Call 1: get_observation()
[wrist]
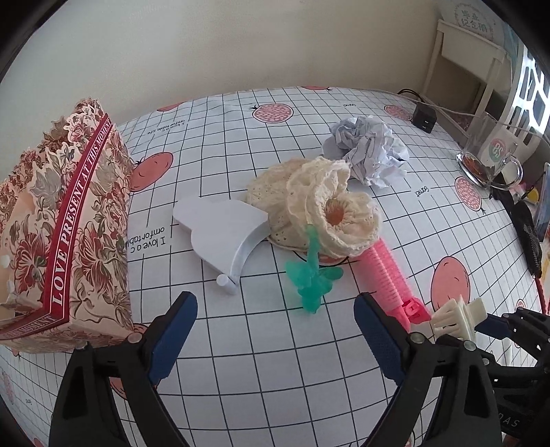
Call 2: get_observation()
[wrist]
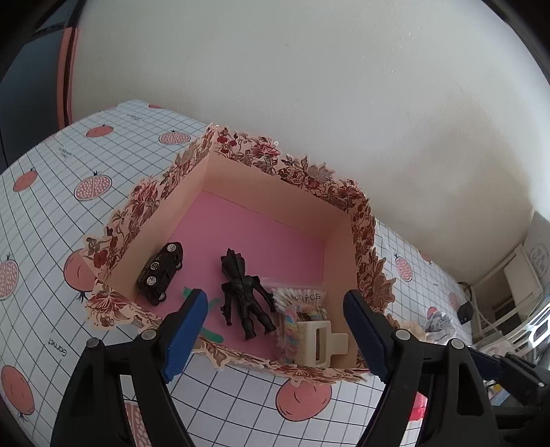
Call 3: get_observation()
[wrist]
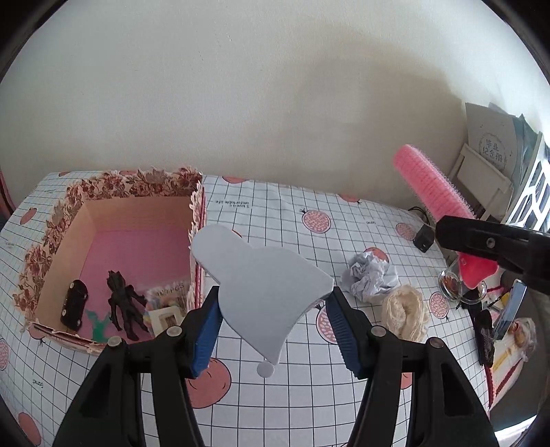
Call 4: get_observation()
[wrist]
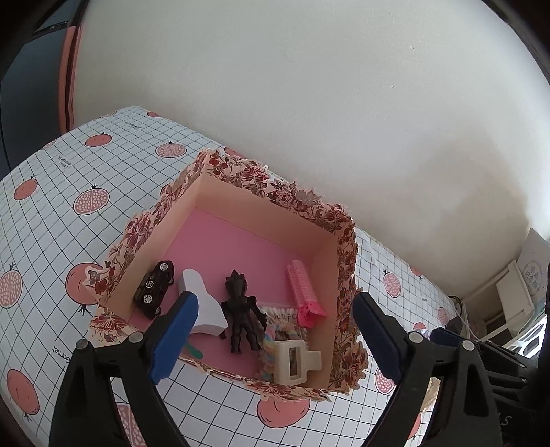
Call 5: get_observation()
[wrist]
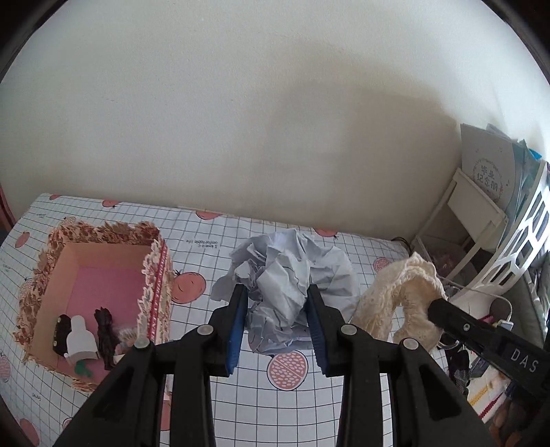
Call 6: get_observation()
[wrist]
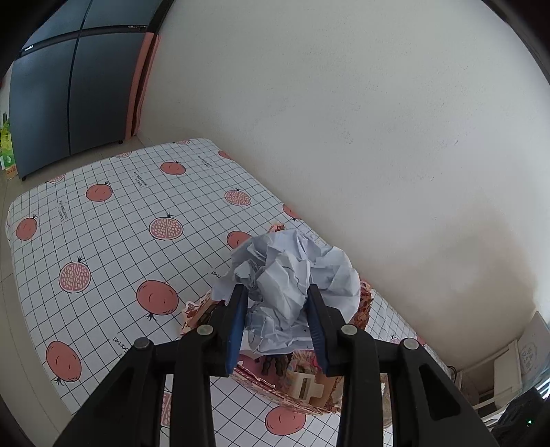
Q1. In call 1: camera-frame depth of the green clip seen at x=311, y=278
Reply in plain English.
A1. Roughly 12.8 centimeters from the viewpoint.

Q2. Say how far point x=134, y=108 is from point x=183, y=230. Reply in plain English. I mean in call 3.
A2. approx 38.1 centimeters

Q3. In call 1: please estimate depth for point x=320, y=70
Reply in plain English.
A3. Maybe 36.8 centimeters.

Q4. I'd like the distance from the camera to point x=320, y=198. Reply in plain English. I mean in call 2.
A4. Its depth is about 29.6 centimeters.

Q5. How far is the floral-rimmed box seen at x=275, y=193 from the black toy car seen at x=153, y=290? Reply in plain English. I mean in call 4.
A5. It comes to 20.0 centimeters.

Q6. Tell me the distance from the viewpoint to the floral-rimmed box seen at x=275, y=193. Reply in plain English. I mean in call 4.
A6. 29.0 centimeters.

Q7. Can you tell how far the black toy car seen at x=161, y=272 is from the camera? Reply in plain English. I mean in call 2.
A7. That's 18.9 centimeters.

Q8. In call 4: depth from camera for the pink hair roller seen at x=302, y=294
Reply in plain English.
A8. I'd say 26.6 centimeters.

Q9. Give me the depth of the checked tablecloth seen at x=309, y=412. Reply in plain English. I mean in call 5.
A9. The checked tablecloth seen at x=309, y=412 sits about 22.7 centimeters away.

